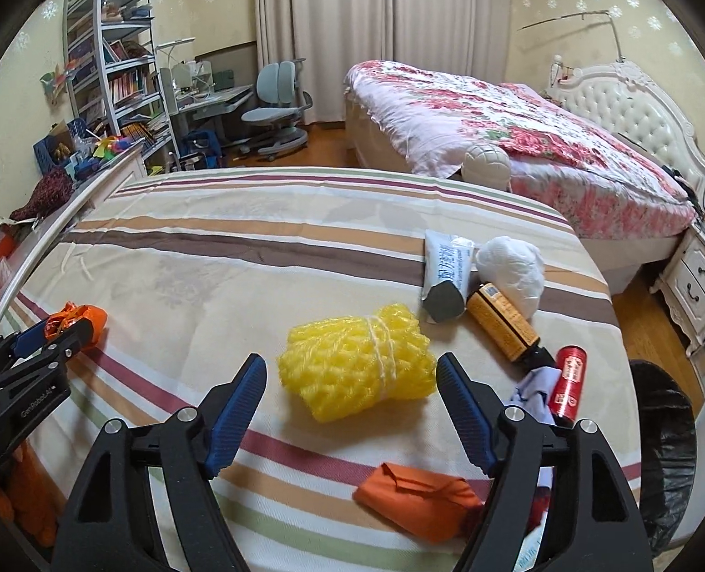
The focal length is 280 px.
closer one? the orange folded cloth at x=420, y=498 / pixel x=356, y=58 the orange folded cloth at x=420, y=498
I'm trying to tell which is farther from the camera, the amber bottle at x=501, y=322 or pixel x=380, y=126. pixel x=380, y=126
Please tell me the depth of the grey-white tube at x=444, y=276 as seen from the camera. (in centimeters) 15.6 cm
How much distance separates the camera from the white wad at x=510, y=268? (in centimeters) 15.9 cm
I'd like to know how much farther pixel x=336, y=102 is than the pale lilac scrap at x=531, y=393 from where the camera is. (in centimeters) 216.2 cm
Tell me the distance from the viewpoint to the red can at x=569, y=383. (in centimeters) 11.7 cm
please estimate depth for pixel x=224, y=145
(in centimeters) 216.9 cm
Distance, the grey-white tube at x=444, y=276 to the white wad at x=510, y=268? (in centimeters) 4.8 cm
